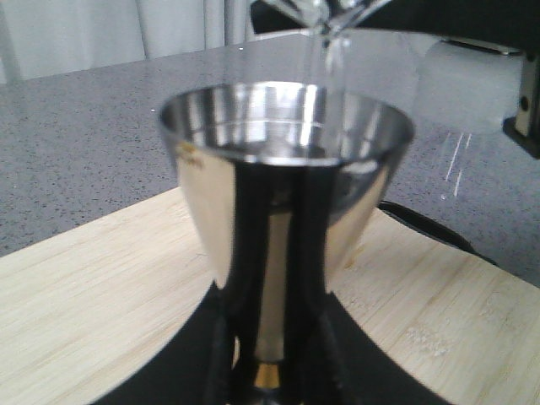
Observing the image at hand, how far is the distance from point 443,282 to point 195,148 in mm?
217

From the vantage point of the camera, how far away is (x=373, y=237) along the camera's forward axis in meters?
0.272

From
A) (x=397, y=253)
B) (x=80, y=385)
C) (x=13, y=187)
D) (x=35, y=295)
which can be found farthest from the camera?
(x=13, y=187)

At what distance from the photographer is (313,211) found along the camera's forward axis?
6.9 cm

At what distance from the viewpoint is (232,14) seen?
0.710 metres

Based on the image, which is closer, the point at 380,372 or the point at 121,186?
the point at 380,372

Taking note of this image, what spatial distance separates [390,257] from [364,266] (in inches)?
0.77

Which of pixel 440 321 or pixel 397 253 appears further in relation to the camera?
pixel 397 253

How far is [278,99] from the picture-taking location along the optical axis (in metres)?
0.103

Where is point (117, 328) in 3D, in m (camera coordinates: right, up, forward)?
(-0.072, -0.068, 0.199)

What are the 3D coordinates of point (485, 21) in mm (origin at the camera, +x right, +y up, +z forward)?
(47, 36, 93)

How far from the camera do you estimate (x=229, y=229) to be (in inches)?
2.88

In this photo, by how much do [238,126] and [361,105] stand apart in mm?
30

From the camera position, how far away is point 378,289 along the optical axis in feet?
0.763

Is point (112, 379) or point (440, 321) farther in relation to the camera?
point (440, 321)

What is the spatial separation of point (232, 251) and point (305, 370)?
2.4cm

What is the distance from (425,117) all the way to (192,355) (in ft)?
1.635

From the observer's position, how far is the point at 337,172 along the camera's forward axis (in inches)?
2.60

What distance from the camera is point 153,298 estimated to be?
0.216 metres

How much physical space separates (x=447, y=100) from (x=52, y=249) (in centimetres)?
51.5

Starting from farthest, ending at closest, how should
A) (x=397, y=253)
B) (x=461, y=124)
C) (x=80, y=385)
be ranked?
(x=461, y=124), (x=397, y=253), (x=80, y=385)

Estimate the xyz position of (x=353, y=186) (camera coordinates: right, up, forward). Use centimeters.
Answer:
(1.4, 0.0, 7.1)

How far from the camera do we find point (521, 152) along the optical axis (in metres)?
0.448
